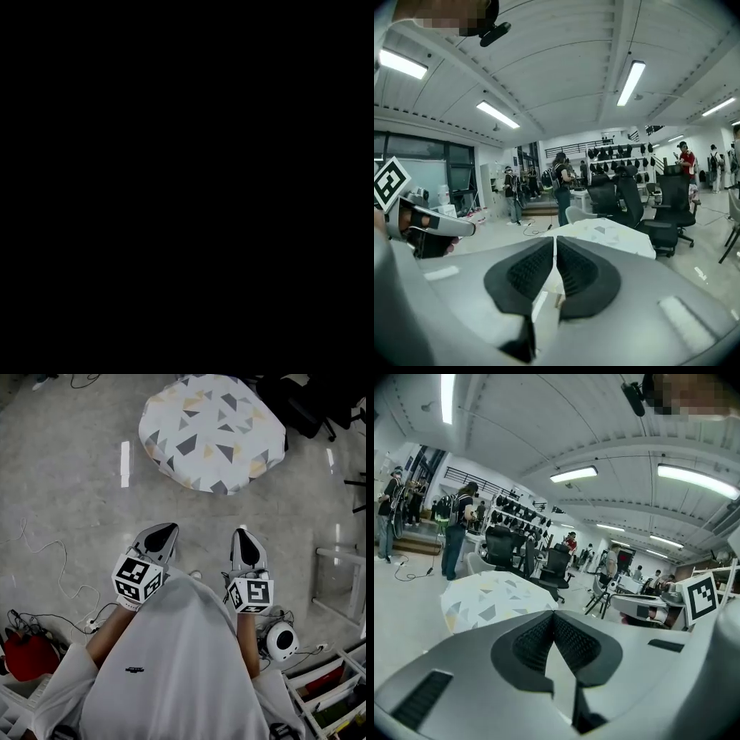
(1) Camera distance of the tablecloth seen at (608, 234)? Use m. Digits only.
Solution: 0.62
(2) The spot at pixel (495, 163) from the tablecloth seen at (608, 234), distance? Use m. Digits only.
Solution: 3.61
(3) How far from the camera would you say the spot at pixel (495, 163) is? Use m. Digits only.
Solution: 3.20
